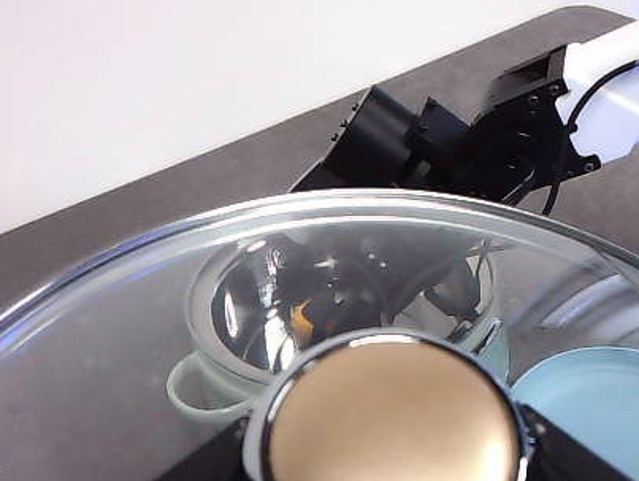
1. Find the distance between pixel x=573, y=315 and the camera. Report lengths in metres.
around 0.192 metres
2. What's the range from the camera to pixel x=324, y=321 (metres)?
around 0.202 metres
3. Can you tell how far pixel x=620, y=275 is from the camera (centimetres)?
around 18.9 centimetres
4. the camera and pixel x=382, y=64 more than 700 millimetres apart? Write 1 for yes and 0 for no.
1
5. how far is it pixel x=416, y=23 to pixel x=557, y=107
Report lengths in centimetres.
around 70.6 centimetres
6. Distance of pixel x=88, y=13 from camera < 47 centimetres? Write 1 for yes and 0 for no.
0
